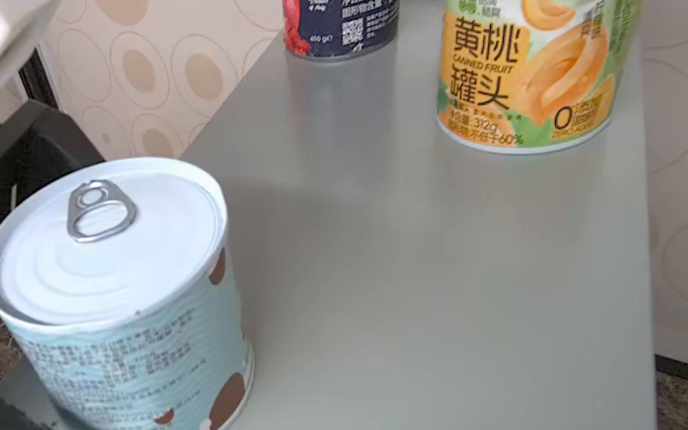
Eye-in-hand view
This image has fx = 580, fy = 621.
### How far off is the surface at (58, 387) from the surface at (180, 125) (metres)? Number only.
0.700

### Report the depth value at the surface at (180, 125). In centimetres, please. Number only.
80.7

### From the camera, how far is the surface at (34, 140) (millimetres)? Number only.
199

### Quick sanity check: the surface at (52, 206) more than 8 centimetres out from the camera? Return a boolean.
True

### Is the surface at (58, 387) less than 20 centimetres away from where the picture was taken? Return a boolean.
True

